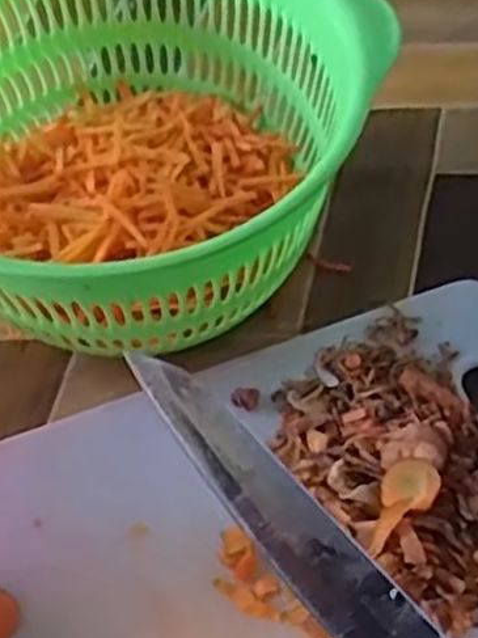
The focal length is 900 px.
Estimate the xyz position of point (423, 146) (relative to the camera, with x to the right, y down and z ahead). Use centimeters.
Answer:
(10.8, -9.9, 54.1)

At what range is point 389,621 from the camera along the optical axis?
307 millimetres

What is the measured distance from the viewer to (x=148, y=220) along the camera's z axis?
1.451ft

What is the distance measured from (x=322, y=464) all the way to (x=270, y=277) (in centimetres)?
9.9

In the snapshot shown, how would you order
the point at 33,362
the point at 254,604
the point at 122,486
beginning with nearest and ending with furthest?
the point at 254,604, the point at 122,486, the point at 33,362

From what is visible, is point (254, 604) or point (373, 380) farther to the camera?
point (373, 380)

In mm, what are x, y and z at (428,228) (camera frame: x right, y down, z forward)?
(105, -49, 504)

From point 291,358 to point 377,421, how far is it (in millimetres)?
60

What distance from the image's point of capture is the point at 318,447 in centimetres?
40.5

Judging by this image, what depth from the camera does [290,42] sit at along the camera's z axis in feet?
1.514

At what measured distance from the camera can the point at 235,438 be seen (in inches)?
12.45

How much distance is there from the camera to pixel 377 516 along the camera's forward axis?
0.376 metres

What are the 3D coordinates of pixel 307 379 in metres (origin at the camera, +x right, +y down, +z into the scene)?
(0.033, 0.029, 0.432)

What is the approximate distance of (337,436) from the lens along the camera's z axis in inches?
16.14

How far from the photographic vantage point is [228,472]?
318mm

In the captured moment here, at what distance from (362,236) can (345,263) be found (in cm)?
2.4

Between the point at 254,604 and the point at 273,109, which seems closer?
the point at 254,604

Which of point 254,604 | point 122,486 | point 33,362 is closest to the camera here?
point 254,604

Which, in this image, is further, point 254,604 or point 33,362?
point 33,362

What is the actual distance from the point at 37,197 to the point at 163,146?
0.220 feet

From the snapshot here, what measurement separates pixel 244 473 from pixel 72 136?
0.788 feet

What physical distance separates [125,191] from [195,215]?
0.119 ft

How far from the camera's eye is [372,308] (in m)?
0.470
